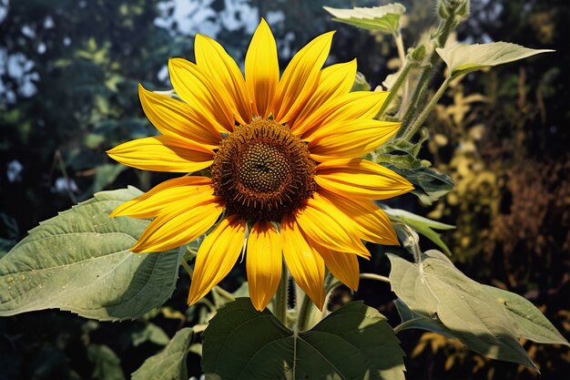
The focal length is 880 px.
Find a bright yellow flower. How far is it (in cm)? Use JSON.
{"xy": [264, 168], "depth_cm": 47.6}
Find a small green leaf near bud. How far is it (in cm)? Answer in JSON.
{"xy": [483, 56], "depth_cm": 47.0}
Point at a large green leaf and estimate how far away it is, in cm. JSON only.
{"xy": [456, 305], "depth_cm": 44.9}
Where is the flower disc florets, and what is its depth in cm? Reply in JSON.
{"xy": [262, 171], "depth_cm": 47.6}
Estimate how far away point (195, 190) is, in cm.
45.9
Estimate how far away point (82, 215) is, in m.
0.503
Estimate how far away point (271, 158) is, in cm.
47.2
